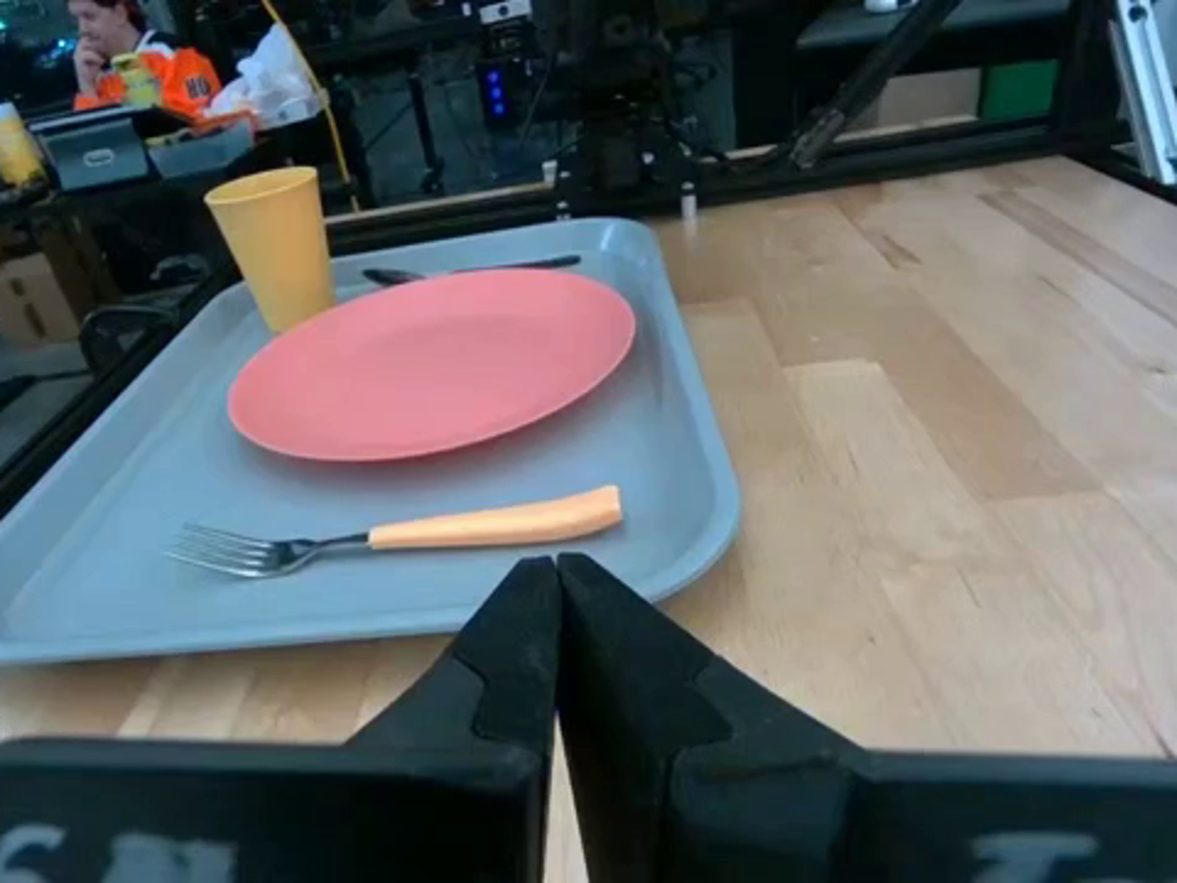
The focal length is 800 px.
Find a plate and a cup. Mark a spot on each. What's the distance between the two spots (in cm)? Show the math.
Plate: at (459, 354), depth ≈ 50.1 cm
Cup: at (263, 207), depth ≈ 53.7 cm
Difference in the image plane ≈ 17.0 cm
Depth difference = 53.7 − 50.1 = 3.6 cm
Straight-line distance = √(difference in the image plane² + depth difference²) = √(17.0² + 3.6²) = 17.4 cm
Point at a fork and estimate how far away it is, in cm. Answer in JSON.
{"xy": [575, 516], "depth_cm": 32.6}
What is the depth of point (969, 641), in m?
0.255
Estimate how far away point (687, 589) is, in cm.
29.8
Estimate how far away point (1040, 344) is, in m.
0.399
